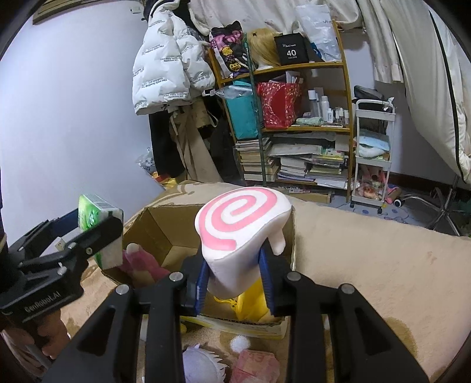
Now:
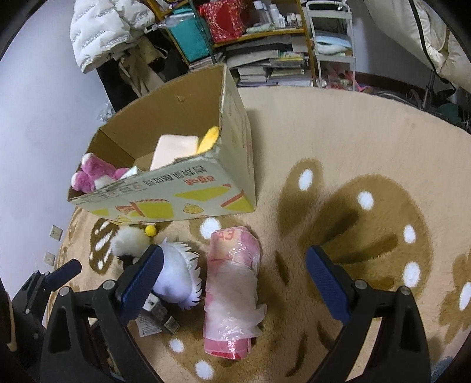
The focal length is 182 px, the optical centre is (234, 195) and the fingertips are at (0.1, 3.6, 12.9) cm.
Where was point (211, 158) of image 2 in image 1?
[276, 327]
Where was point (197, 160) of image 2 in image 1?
[262, 326]
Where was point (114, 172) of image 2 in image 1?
[156, 271]
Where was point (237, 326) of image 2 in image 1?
out of view
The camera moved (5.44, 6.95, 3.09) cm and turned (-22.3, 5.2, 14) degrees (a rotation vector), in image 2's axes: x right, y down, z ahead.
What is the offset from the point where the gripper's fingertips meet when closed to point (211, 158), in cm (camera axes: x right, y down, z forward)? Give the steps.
Same point in image 1: (276, 327)
Lens distortion: too large to triangulate
Estimated depth ≈ 11.6 cm
Right of the camera = (x - centre x) × depth / focal length = (211 - 234) × 11.6 / 182 = -1.5 cm
Down from the camera = (y - centre y) × depth / focal length = (158 - 195) × 11.6 / 182 = -2.4 cm
From the fingertips = (right, down, depth) - fingertips = (-1.5, -2.4, 11.6) - (0.1, 3.6, 12.9) = (-1.6, -6.0, -1.3) cm
If I closed now, would that point be between the fingertips? no
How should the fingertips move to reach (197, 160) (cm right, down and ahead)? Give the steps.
Same point in image 1: (262, 326)
Lens distortion: too large to triangulate
Estimated depth ≈ 11.7 cm
Right of the camera = (x - centre x) × depth / focal length = (197 - 234) × 11.7 / 182 = -2.4 cm
Down from the camera = (y - centre y) × depth / focal length = (160 - 195) × 11.7 / 182 = -2.2 cm
From the fingertips = (right, down, depth) - fingertips = (-2.4, -2.2, 11.7) - (0.1, 3.6, 12.9) = (-2.5, -5.8, -1.2) cm
If I closed now, would that point be between the fingertips? no
